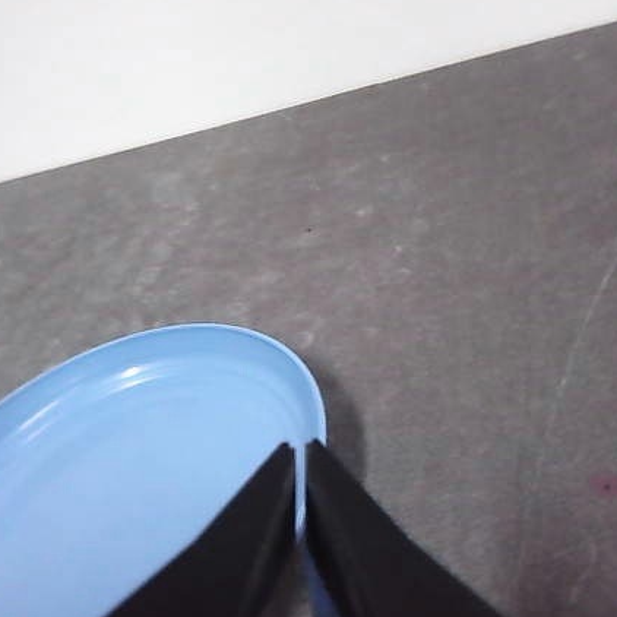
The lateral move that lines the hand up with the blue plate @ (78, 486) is 10.4cm to the left.
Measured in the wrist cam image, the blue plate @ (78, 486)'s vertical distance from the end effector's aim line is 12.1cm down.
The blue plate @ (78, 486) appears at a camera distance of 31.2cm.
